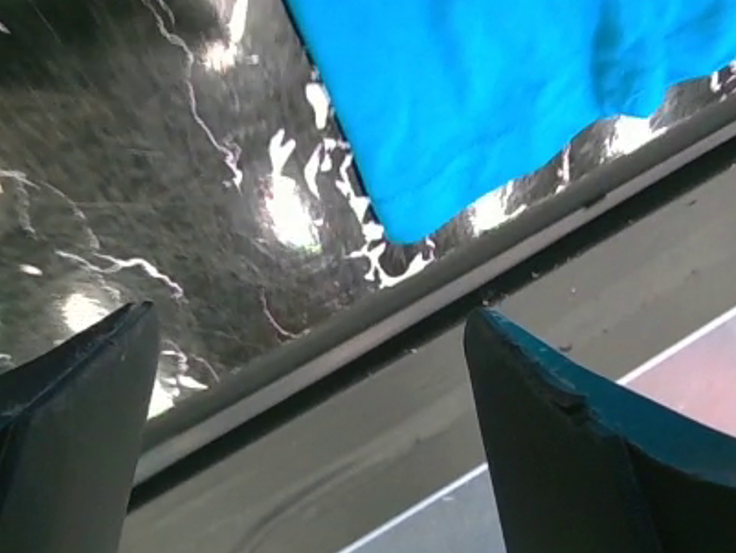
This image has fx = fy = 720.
* **farther of the metal rail at pixel <419, 416> and pixel <718, 22>:** The metal rail at pixel <419, 416>
* **camera depth of pixel <109, 293>:** 210 millimetres
* **viewer distance to pixel <445, 79>:** 212 millimetres
* **farther one between pixel <450, 541> and pixel <529, 405>:** Pixel <450, 541>
* **Euclidean pixel <450, 541>–the metal rail at pixel <419, 416>:** 143 millimetres
